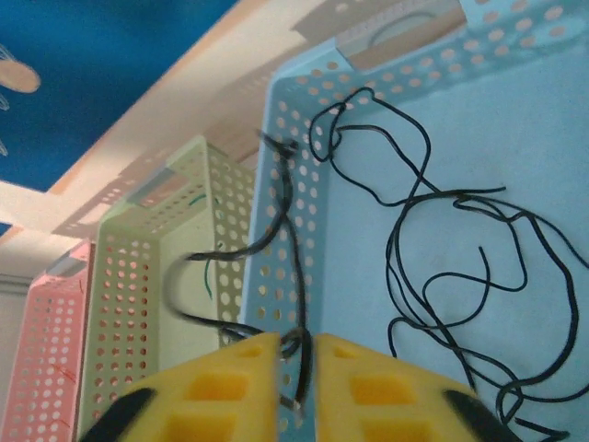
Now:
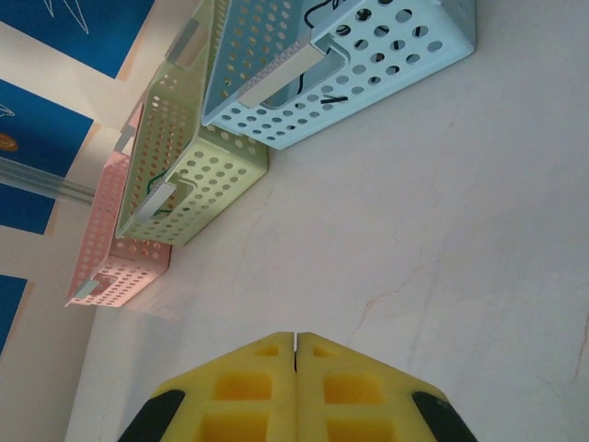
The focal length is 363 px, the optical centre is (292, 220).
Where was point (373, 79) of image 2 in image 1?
out of view
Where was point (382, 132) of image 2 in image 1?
out of view
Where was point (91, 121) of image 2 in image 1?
[9, 225]
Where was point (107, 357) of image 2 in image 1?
out of view
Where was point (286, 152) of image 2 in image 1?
out of view
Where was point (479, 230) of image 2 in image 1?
out of view
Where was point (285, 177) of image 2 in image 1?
out of view
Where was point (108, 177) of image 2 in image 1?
[41, 299]
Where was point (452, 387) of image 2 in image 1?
out of view
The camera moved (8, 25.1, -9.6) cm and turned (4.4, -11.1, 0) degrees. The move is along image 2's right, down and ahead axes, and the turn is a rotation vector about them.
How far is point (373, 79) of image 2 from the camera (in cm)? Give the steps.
Same point in image 1: out of view, so can't triangulate
Estimated depth ~ 24.4 cm
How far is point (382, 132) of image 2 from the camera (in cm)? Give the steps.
Same point in image 1: out of view, so can't triangulate
Estimated depth ~ 25.2 cm
